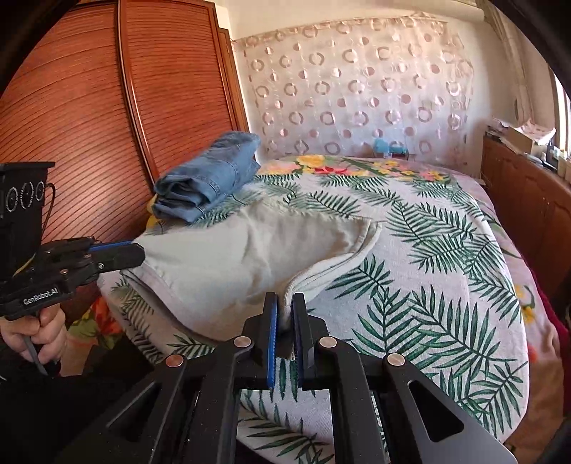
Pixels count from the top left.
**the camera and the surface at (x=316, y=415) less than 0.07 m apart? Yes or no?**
No.

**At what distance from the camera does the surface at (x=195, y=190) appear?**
0.400 m.

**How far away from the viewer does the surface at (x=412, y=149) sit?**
1.627 m.

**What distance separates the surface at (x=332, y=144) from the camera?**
1.960 m.

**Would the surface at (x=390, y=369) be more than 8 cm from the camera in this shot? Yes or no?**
No.

